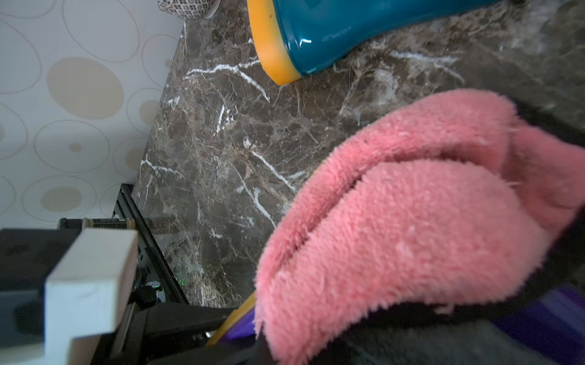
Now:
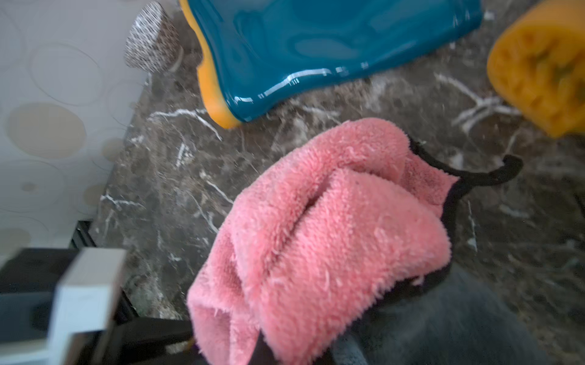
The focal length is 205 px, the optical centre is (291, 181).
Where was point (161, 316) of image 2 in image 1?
[202, 293]
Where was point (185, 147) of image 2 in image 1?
[225, 110]
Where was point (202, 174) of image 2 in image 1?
[246, 143]
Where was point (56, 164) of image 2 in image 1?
[98, 125]
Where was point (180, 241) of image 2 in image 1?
[222, 217]
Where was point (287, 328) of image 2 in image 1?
moved
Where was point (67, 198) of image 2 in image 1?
[111, 161]
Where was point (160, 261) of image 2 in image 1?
[201, 235]
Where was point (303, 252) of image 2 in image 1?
moved
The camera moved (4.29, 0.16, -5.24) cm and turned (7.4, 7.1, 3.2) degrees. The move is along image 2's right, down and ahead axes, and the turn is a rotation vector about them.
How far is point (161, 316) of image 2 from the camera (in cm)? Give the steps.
Match in image 1: (202, 293)
Lens distortion: small, but non-square pixels can throw off triangulation
Estimated depth ≈ 29.7 cm
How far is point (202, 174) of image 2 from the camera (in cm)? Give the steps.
Match in image 1: (246, 143)
Lens distortion: small
With the camera's turn undone = (246, 143) rotated by (-7.4, -7.1, -3.2) degrees = (218, 172)
Shift in x = 218 - 202 = 16 px
Pixels from centre = 218 - 291 = -73 px
Depth = (focal length * move right - pixels from centre * move ahead) / shift = (205 * 4.29 - (-73) * (-5.24)) / 16 = (879.45 - 382.52) / 16 = 496.93 / 16 = 31.1 cm
